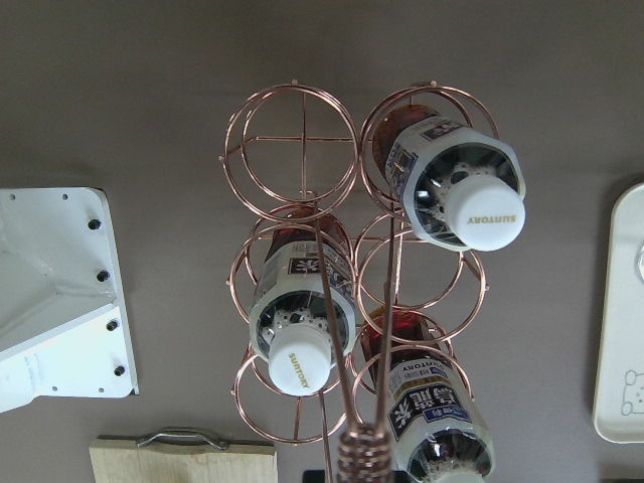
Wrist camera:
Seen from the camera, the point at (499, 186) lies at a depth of 9.7 inches.
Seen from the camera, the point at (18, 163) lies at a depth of 20.1 inches.
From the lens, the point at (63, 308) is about 20.0 inches away.
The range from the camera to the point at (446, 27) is 17.3 inches.
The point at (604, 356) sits 20.9 inches from the camera.
